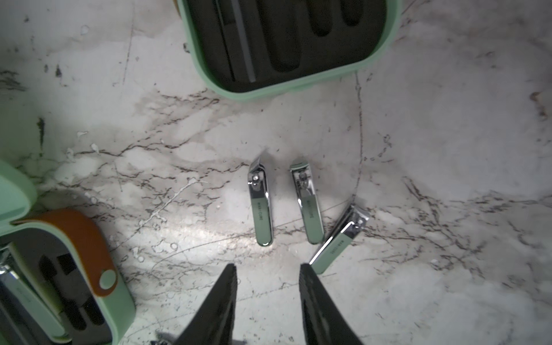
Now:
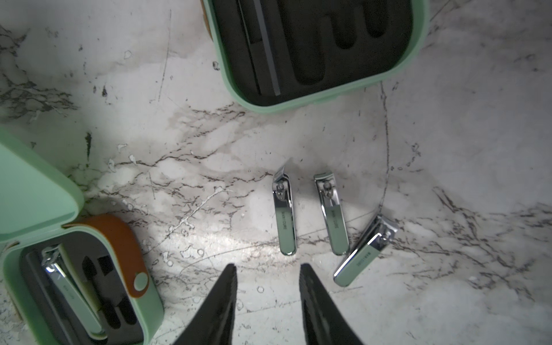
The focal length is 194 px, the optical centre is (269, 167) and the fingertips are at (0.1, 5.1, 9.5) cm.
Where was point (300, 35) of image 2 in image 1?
[276, 19]
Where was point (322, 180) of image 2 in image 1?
[297, 170]
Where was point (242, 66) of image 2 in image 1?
[214, 49]
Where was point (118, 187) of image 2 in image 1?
[79, 179]
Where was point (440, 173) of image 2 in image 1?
[409, 163]
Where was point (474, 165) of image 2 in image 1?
[439, 156]
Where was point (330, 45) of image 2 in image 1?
[306, 31]
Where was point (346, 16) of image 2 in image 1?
[322, 2]
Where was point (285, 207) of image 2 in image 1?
[261, 198]
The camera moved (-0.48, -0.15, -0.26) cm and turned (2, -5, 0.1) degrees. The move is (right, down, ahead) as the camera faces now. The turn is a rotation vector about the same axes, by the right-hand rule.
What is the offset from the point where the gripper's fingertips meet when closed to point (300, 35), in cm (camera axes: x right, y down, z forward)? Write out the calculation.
Match in image 1: (276, 19)
Lens distortion: small
With the camera's turn undone = (276, 19) rotated by (-2, 5, -0.1) degrees = (292, 28)
Disparity in x = 292 - 300 = -8 px, too small to triangulate
Depth: about 10.8 cm
Right of the camera: about 1.7 cm
Down from the camera: about -6.9 cm
Offset = (right, down, depth) - fingertips = (1.7, -6.9, 10.8) - (0.1, 5.1, 9.5) = (1.6, -12.0, 1.3) cm
Between the fingers? no
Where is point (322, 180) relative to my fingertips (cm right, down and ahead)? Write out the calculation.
Match in image 1: (297, 170)
Lens distortion: small
With the camera's turn undone = (297, 170) rotated by (-2, 5, -0.1) degrees = (315, 177)
Disparity in x = 315 - 322 = -7 px, too small to triangulate
Depth: about 12.3 cm
Right of the camera = (x - centre x) * depth / focal length = (322 - 269) * 12.3 / 194 = 3.4 cm
Down from the camera = (y - centre y) * depth / focal length = (180 - 167) * 12.3 / 194 = 0.8 cm
Offset = (right, down, depth) - fingertips = (3.4, 0.8, 12.3) - (0.1, 5.1, 9.5) = (3.3, -4.3, 2.8) cm
Between the fingers? no
